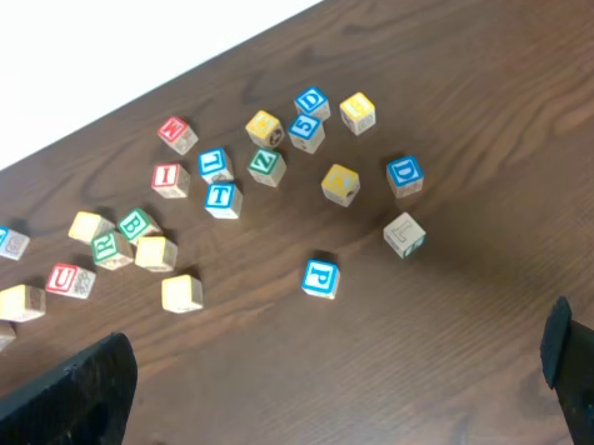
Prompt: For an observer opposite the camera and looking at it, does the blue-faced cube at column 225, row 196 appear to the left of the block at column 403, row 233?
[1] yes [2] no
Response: 2

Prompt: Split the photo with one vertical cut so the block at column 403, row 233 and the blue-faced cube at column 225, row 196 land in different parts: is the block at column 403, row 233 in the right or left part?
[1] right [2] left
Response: 1

